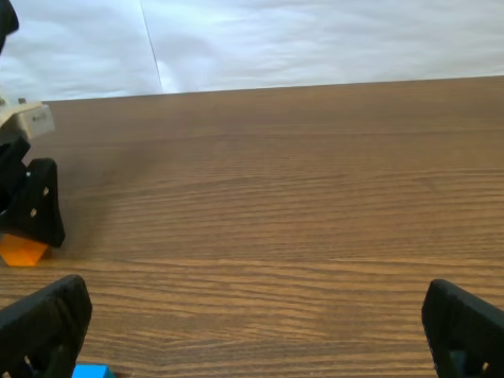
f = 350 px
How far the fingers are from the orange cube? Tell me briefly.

Close to 299 mm.

